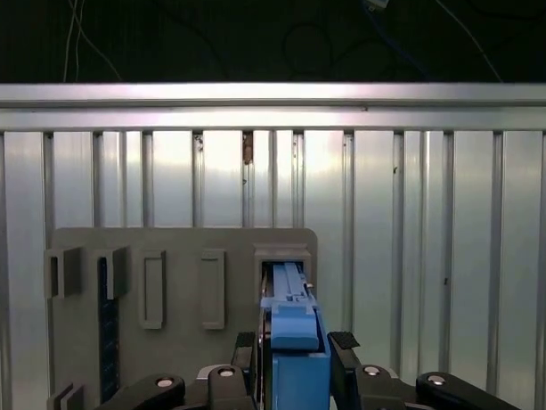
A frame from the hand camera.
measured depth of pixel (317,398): 4.8in.
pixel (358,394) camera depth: 3.9in.
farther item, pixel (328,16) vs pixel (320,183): Pixel (328,16).
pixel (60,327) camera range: 10.9in.
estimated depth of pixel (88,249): 10.7in.
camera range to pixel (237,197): 11.1in.
